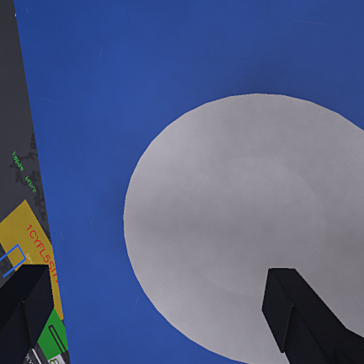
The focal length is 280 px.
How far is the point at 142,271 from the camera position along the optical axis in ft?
0.608

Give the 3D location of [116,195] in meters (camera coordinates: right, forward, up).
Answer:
(-0.050, 0.208, -0.011)

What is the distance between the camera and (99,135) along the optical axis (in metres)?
0.208

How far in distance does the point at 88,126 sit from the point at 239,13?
12.7cm

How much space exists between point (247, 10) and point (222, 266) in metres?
0.157

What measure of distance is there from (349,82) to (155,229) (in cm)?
14.0

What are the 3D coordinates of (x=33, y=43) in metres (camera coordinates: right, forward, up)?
(-0.121, 0.220, 0.113)

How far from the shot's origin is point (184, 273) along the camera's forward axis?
187mm

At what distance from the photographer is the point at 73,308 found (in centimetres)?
23.1

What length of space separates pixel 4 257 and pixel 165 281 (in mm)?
172

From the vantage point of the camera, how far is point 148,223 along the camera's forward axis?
0.187m

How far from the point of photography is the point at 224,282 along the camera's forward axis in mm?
184

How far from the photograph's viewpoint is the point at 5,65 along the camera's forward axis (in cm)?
23.2

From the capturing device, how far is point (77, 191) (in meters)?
0.219

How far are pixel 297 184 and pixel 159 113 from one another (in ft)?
0.321

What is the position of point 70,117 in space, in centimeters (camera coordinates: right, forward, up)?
(-8.9, 21.5, 5.1)

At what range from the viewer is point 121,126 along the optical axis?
0.202 m

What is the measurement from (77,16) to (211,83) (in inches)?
4.64
